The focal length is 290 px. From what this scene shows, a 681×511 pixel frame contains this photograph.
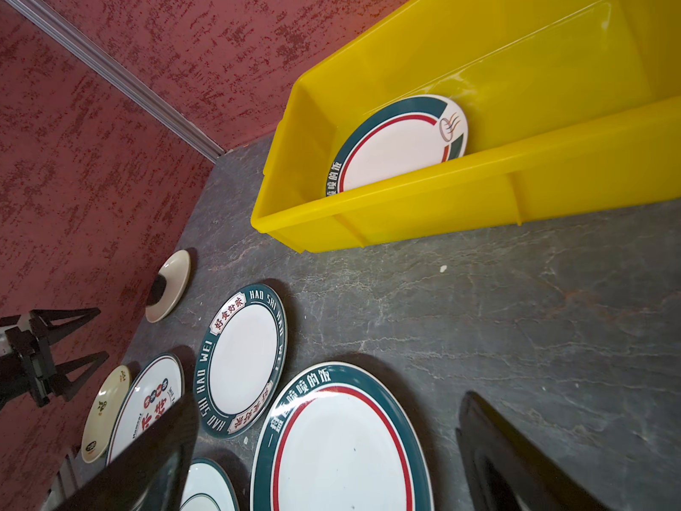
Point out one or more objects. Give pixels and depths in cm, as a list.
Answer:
- yellow bin [451, 199]: 24.0 cm
- red-ringed plate [341, 443]: 26.3 cm
- dark-rimmed plate [241, 360]: 38.5 cm
- matching plate [400, 145]: 35.9 cm

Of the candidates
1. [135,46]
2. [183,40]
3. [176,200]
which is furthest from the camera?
[176,200]

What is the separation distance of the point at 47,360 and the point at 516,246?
1.933 feet

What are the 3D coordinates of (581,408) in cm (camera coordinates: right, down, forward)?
(15.3, 9.0, 19.3)

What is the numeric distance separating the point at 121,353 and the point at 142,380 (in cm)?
23.5

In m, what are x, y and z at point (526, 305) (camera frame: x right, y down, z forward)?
(0.144, 0.036, 0.232)

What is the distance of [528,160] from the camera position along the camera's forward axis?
18.1 centimetres

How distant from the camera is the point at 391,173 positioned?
13.78 inches

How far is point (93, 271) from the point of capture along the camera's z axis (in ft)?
1.990

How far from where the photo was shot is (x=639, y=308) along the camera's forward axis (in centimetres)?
19.7

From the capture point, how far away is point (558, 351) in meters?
0.210

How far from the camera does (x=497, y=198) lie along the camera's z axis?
22.8 centimetres

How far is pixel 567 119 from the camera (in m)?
0.266

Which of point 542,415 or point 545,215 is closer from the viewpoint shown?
point 542,415

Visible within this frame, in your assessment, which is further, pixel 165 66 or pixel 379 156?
pixel 165 66

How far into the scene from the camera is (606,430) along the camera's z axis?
0.601ft

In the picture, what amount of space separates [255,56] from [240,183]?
234mm

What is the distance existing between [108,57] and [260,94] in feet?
1.187
